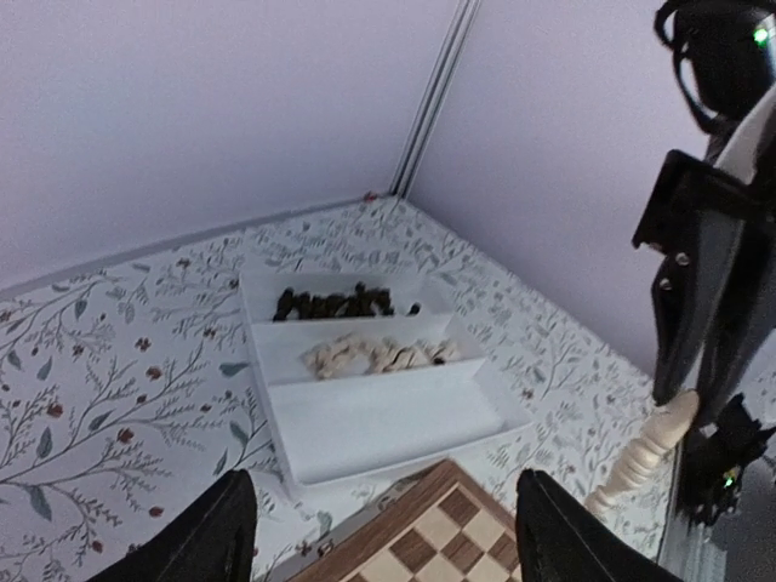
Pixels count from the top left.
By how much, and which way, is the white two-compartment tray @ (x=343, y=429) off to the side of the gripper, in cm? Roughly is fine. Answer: 4 centimeters left.
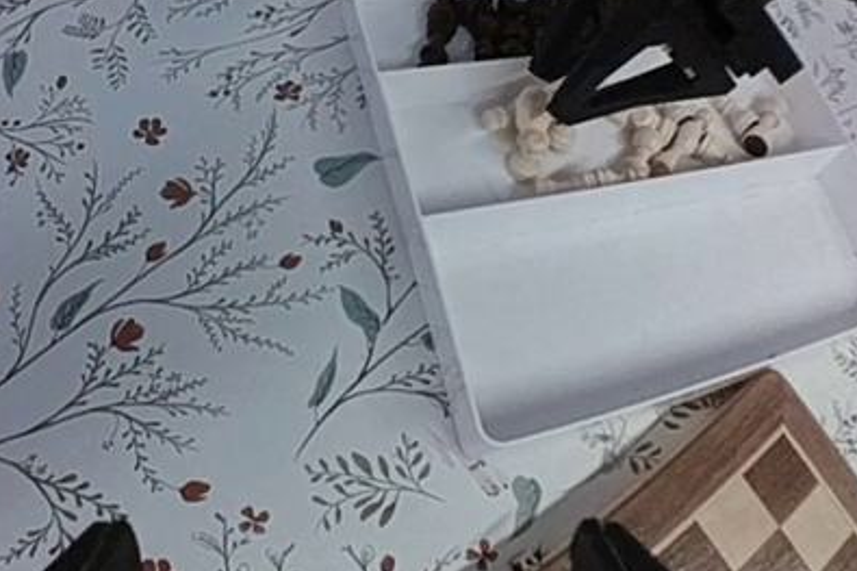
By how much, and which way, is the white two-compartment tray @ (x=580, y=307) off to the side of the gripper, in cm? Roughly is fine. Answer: 10 centimeters right.
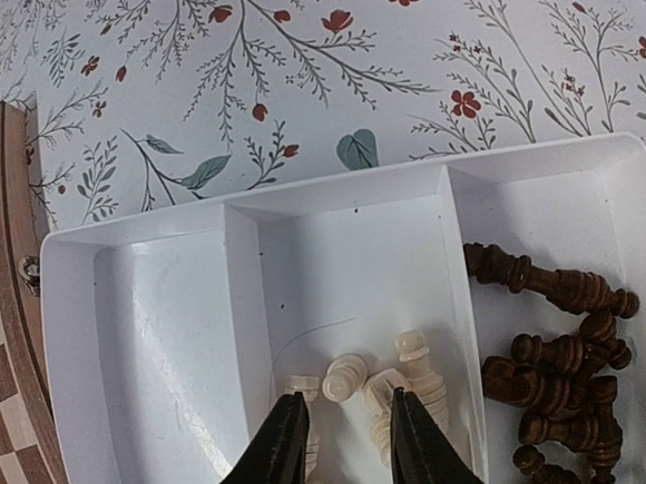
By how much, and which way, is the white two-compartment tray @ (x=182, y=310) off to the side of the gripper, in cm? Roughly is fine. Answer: 7 centimeters left.
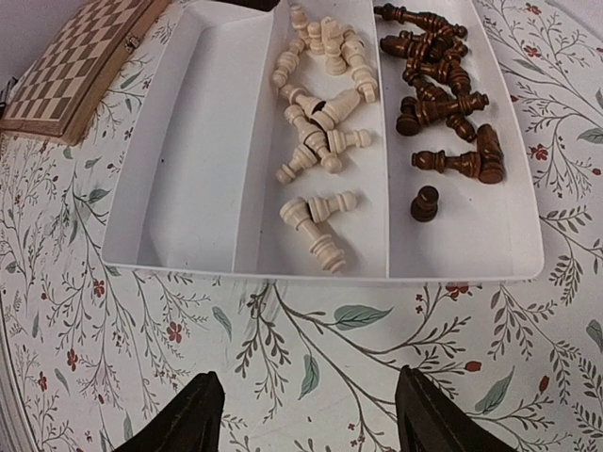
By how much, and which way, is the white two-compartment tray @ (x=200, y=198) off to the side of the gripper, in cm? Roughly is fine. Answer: 8 centimeters left.
